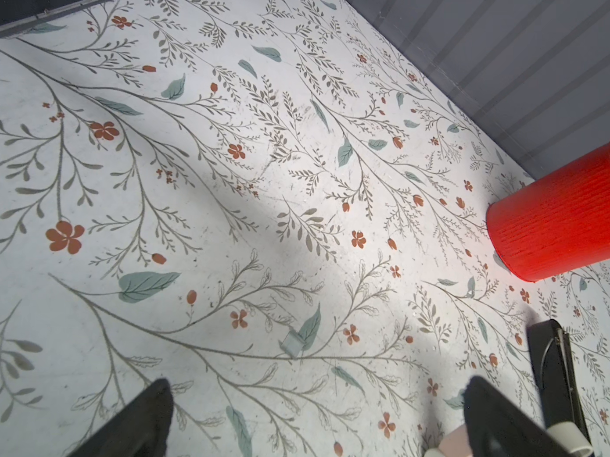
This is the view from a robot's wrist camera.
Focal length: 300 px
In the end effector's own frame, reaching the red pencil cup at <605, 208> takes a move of 272 millimeters to the right, 22 millimeters down and 189 millimeters forward.
